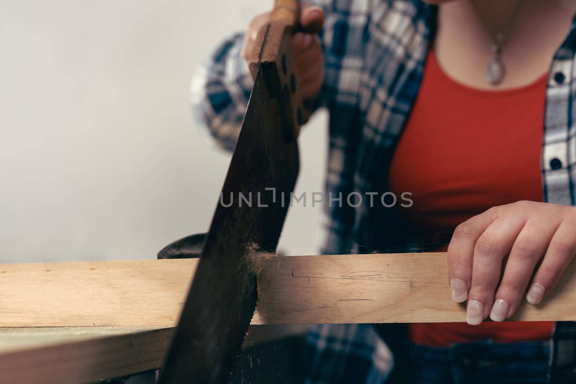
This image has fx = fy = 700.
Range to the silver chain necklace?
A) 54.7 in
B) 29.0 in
B) 29.0 in
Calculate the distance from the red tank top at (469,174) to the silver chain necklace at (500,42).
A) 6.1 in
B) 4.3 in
A) 6.1 in
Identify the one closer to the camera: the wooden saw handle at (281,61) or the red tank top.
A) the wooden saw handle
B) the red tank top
A) the wooden saw handle
